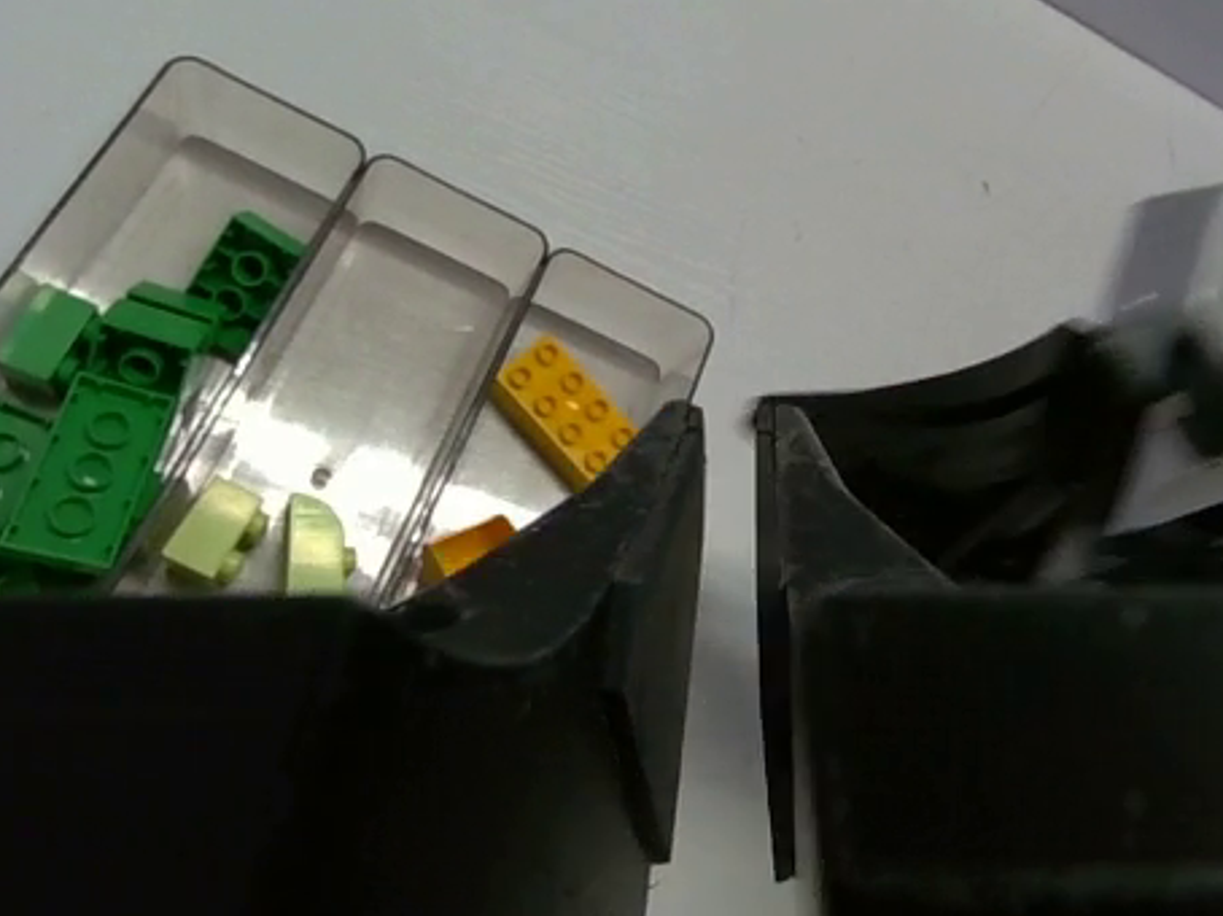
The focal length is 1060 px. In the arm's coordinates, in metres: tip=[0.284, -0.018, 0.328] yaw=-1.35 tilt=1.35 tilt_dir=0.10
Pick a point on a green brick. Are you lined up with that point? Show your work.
Green brick: pixel (92, 480)
Going straight down, the gripper lands at: (367, 657)
Error right in the image ≈ -0.103 m
Error up in the image ≈ 0.046 m
Image right, in the arm's axes = (cos(yaw), sin(yaw)) = (cos(-1.35), sin(-1.35)) = (0.219, -0.976)
Image up, in the arm's axes = (-sin(yaw), cos(yaw)) = (0.976, 0.219)
Move = error right · image right + error up · image up = -0.103 · (0.219, -0.976) + 0.046 · (0.976, 0.219) = (0.022, 0.111) m
Target = tip + move = (0.284, -0.018) + (0.022, 0.111) = (0.306, 0.093) m
Length of the move = √(0.022² + 0.111²) = 0.113 m
Lined up (within 0.02 m)? 0.113 ≥ 0.02, so no
